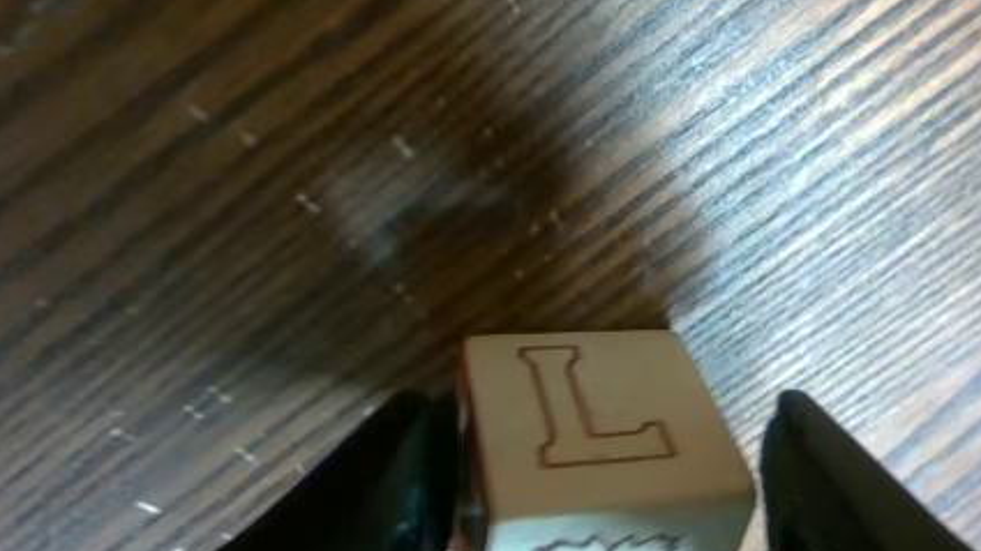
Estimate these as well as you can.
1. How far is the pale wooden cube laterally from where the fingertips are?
Probably 0.004 m right.
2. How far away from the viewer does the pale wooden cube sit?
That's 0.080 m.
